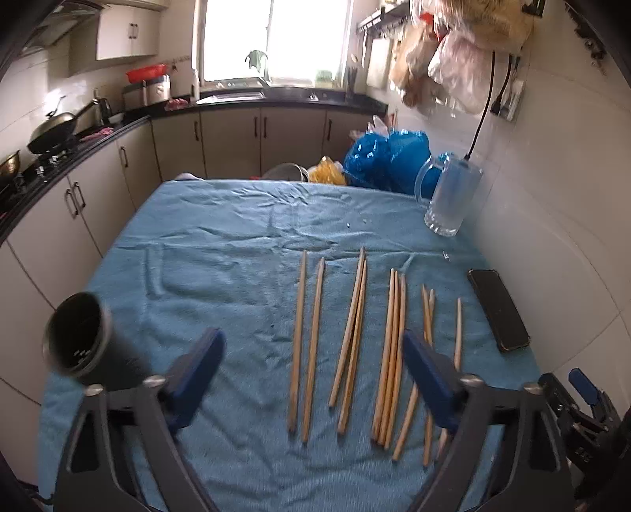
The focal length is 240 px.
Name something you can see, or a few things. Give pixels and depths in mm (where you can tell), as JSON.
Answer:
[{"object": "blue cloth", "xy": [221, 252], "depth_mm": 342}, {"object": "chopsticks", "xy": [357, 335], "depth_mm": 267}, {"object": "holder", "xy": [79, 341]}]

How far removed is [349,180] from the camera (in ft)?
2.602

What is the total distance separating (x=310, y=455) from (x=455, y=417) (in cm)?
17.3

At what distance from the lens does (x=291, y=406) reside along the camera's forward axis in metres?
0.204

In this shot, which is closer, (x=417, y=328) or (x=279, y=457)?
(x=279, y=457)

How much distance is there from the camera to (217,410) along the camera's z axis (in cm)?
19.0

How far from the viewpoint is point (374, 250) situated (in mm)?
381

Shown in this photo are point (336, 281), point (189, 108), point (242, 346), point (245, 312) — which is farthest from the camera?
point (189, 108)

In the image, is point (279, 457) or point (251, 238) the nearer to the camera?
point (279, 457)

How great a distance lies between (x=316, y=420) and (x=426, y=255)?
0.318 m

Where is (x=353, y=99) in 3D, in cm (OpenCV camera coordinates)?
(27.8, -114.1, 138.9)

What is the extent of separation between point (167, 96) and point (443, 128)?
156.6cm

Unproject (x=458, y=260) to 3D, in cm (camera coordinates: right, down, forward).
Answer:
(26.7, -0.5, 38.9)

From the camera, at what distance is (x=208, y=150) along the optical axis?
1291mm

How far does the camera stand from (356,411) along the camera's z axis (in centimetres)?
20.6

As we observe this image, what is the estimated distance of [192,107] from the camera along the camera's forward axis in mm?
1074

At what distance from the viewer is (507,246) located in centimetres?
44.4

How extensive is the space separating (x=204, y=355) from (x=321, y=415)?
166 mm
